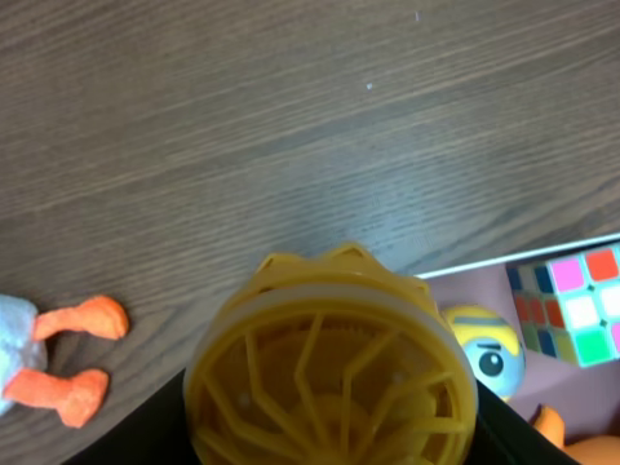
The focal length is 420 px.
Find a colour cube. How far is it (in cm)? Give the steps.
Pixel: (596, 315)
Edge pixels: (581, 252), (608, 360)
Apparent span = √((608 - 581)² + (360 - 252)²) = 111 px
Real span ≈ 5.6 cm
Distance = focal length · real span / apparent span = 420 · 5.6 / 111 = 21.2 cm
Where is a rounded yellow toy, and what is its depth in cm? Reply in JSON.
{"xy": [328, 379], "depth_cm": 6.9}
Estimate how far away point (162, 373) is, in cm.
26.7
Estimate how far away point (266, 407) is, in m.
0.068
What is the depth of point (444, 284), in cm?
27.3
